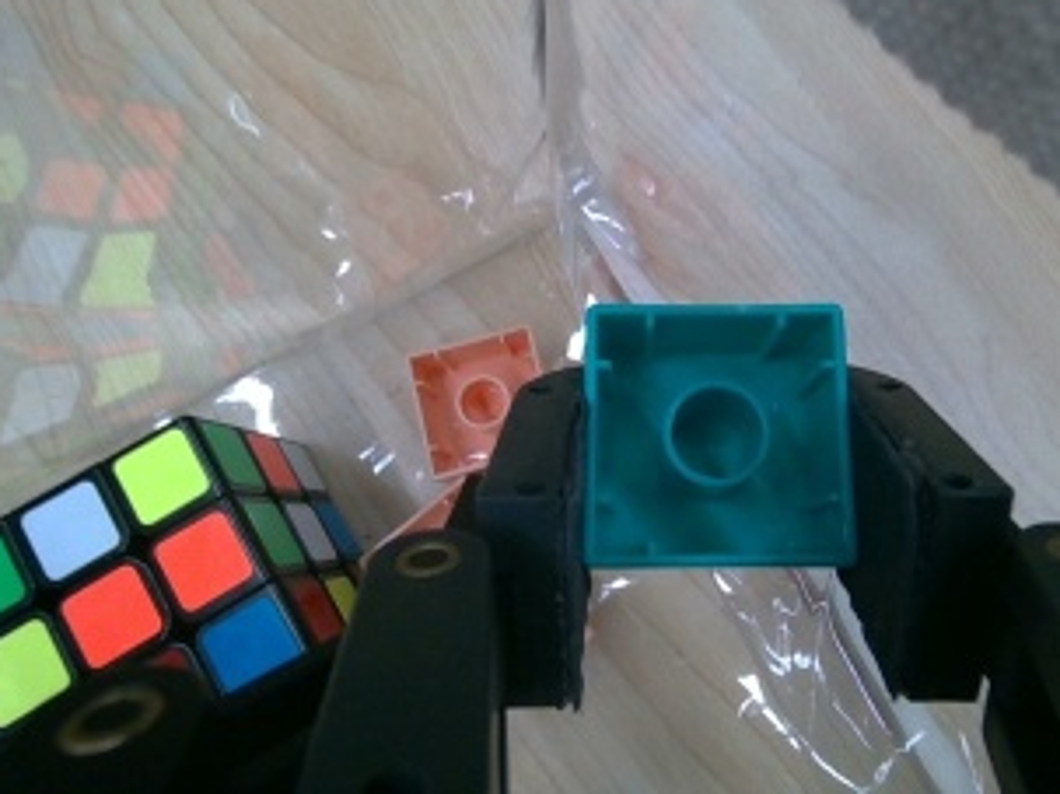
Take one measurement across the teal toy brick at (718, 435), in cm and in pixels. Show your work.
Actual size ≈ 3.2 cm
Edges: (718, 306), (718, 564)
Size in pixels = 564 - 306 = 258 px
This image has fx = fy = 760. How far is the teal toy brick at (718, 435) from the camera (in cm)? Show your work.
Distance = focal length × actual size / size in pixels = 760 × 3.2 / 258 = 9.4 cm
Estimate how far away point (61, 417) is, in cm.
19.8
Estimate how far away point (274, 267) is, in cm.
20.8
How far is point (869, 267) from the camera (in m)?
0.22
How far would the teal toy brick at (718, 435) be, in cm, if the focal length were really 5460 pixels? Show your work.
Distance = focal length × actual size / size in pixels = 5460 × 3.2 / 258 = 67.7 cm
